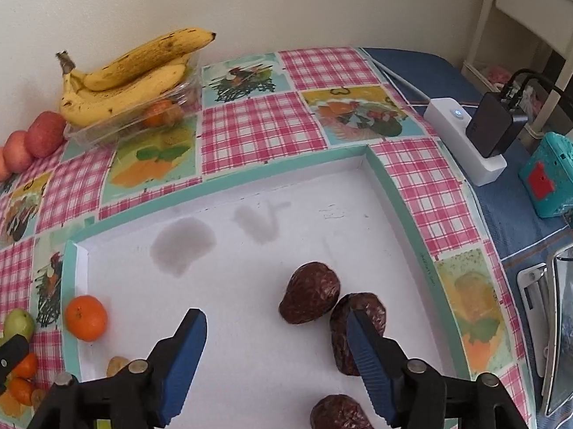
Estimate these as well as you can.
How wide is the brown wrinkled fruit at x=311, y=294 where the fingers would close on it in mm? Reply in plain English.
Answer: Just about 33 mm.
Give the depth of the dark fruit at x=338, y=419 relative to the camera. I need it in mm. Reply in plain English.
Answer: Approximately 132 mm.
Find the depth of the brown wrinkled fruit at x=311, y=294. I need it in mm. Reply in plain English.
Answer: I'd estimate 164 mm.
